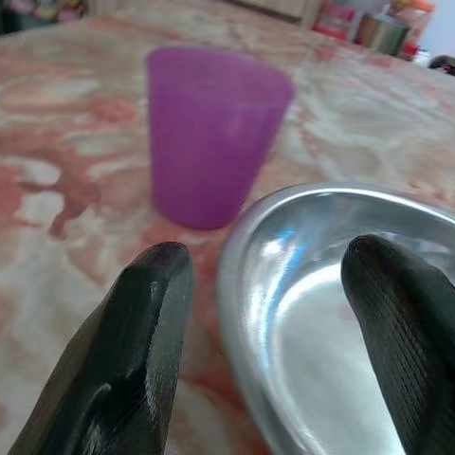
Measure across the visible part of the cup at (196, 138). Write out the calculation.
Actual size ~ 5.6 cm
Edge pixels: (149, 138), (273, 138)
Apparent size = 273 - 149 = 124 px
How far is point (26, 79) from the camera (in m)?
0.304
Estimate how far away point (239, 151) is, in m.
0.164
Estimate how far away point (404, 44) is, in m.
1.113
